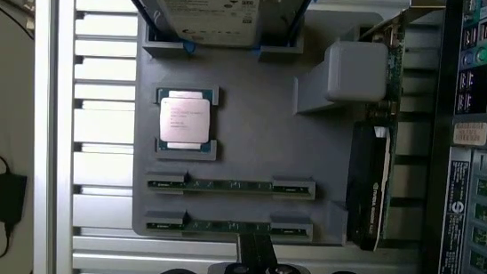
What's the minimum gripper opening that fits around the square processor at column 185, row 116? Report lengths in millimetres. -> Just about 42 millimetres.
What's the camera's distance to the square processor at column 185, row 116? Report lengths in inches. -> Close to 11.7 inches.
